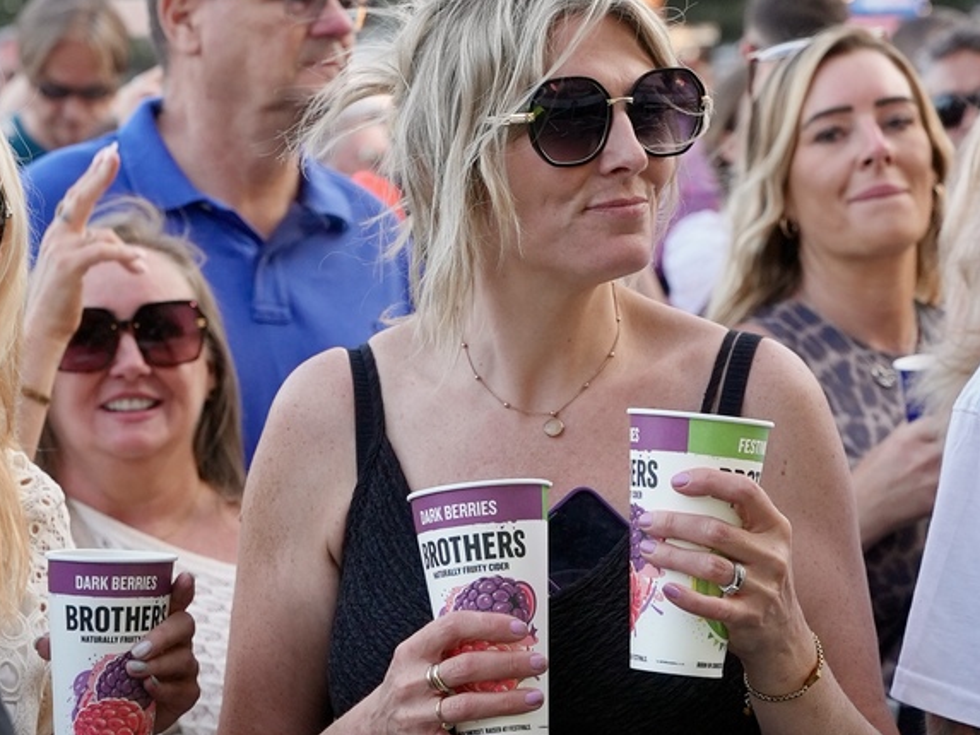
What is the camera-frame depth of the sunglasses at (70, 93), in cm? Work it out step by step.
Edge pixels: (35, 89), (115, 94)
True size parallel to the image plane ~ 13.3 cm
Size in pixels = sqrt((115 - 35)**2 + (94 - 89)**2) = 80 px
Focal length ~ 3560 px
Distance from the camera = focal length * true size / size in pixels = 3560 * 13.3 / 80 = 591.9 cm
